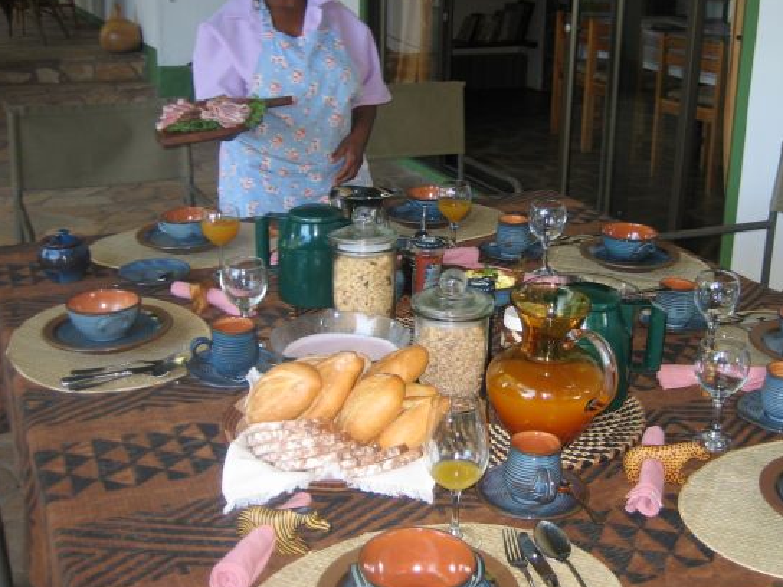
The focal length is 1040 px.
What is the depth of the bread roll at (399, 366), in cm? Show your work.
Edges: (373, 363), (428, 363)
Real size ≈ 8.0 cm
Size in pixels = 428 - 373 = 55 px
Depth = focal length × real size / size in pixels = 1040 × 8.0 / 55 = 151.3 cm
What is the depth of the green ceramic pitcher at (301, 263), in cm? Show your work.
Edges: (307, 204), (307, 311)
Real size ≈ 19.9 cm
Size in pixels = 311 - 204 = 107 px
Depth = focal length × real size / size in pixels = 1040 × 19.9 / 107 = 193.4 cm
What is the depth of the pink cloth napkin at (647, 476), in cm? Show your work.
Edges: (653, 425), (642, 515)
Real size ≈ 11.7 cm
Size in pixels = √((653 - 642)² + (515 - 425)²) = 91 px
Depth = focal length × real size / size in pixels = 1040 × 11.7 / 91 = 133.7 cm
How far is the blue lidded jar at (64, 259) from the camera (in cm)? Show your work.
Edges: (64, 229), (64, 282)
Real size ≈ 10.9 cm
Size in pixels = 282 - 229 = 53 px
Depth = focal length × real size / size in pixels = 1040 × 10.9 / 53 = 213.9 cm
